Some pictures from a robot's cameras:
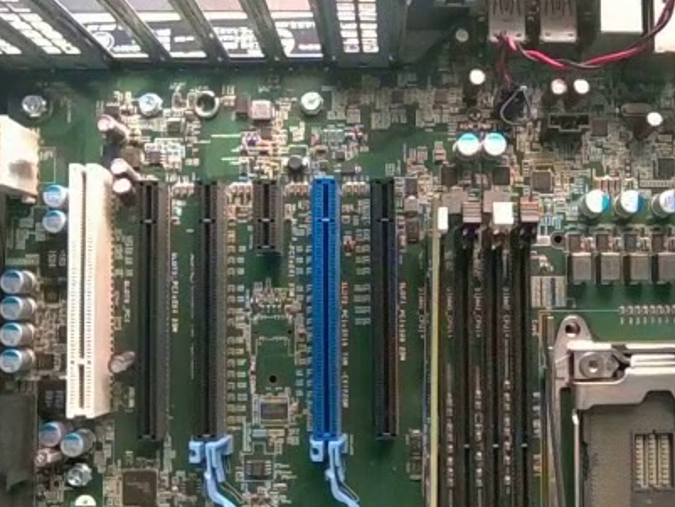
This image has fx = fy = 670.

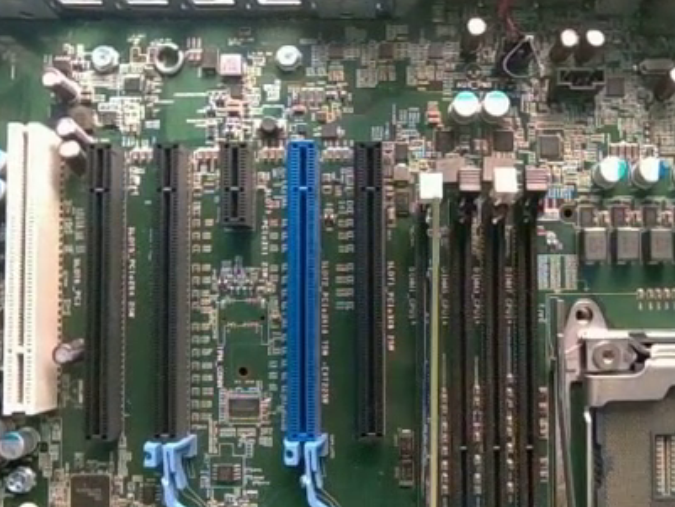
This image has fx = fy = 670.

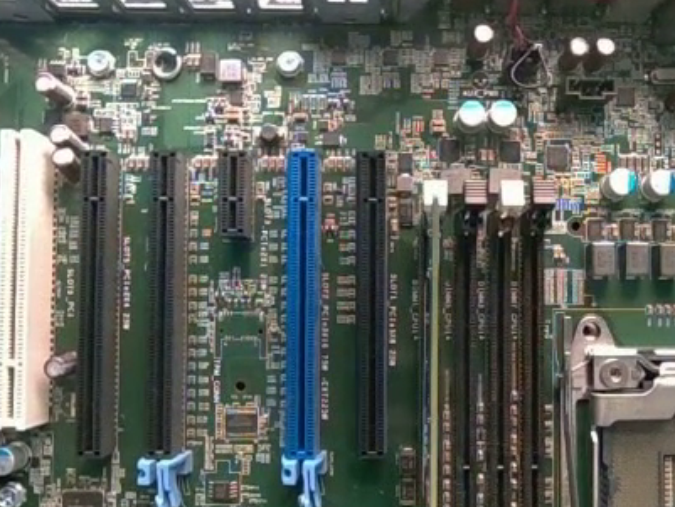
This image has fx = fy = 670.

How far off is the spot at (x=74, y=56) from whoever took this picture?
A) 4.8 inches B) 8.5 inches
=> B) 8.5 inches
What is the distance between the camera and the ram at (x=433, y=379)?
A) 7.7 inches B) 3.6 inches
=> A) 7.7 inches
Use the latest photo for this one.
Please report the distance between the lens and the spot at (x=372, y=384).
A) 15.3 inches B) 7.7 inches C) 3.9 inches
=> B) 7.7 inches
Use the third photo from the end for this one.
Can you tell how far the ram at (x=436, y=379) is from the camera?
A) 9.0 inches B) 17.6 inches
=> A) 9.0 inches
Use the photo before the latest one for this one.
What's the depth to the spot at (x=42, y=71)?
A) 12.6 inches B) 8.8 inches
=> B) 8.8 inches
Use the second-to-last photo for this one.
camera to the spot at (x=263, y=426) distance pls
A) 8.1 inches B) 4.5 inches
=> A) 8.1 inches
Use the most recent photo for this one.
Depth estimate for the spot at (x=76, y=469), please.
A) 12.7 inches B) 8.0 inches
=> B) 8.0 inches
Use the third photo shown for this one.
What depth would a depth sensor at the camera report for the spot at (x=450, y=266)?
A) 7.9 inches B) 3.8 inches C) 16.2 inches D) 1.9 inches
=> A) 7.9 inches
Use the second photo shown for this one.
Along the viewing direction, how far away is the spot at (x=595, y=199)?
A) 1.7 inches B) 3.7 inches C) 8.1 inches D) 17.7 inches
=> C) 8.1 inches
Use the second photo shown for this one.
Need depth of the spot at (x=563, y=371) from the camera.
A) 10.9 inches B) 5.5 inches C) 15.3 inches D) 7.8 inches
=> D) 7.8 inches
